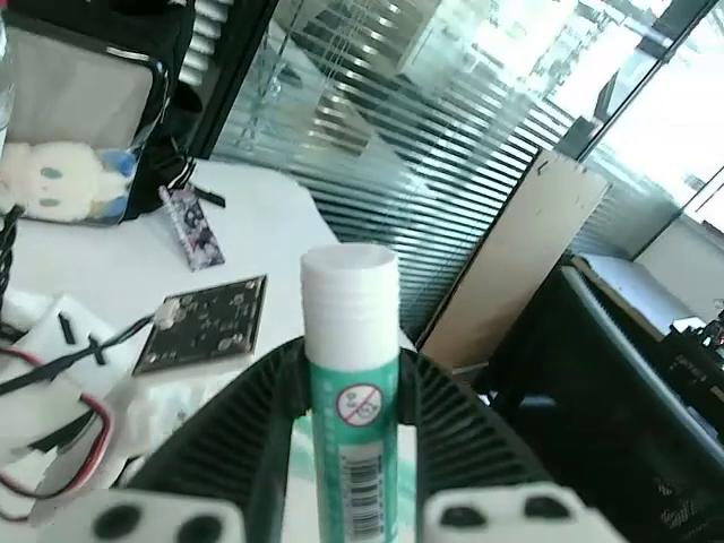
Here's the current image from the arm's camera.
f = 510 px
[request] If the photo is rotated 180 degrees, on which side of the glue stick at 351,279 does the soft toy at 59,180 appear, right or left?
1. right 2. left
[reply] 1
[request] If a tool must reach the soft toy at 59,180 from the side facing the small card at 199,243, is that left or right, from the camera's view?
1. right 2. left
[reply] 1
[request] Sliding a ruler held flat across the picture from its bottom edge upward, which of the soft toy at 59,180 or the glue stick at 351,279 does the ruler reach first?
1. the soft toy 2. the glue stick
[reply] 2
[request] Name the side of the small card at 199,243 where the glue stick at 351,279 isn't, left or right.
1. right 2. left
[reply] 2
